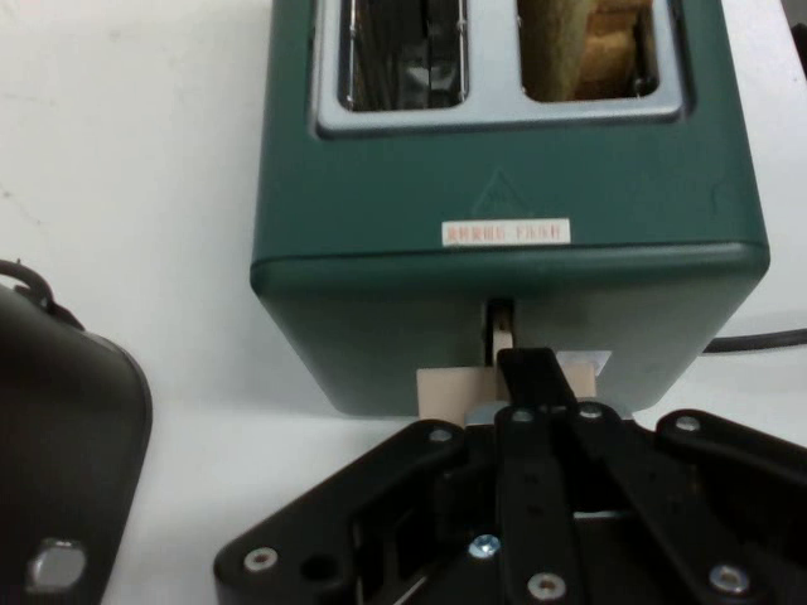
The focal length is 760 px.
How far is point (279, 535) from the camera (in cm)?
11.5
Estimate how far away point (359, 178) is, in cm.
19.0
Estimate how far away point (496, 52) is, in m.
0.202
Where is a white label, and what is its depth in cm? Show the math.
Position in the image: (531, 232)
Edges: (442, 234), (570, 231)
Size in the image = √((570 − 442)² + (234 − 231)²) = 128 px
Physical size ≈ 3.0 cm
Distance = focal length × physical size / size in the image = 760 × 3.0 / 128 = 17.8 cm
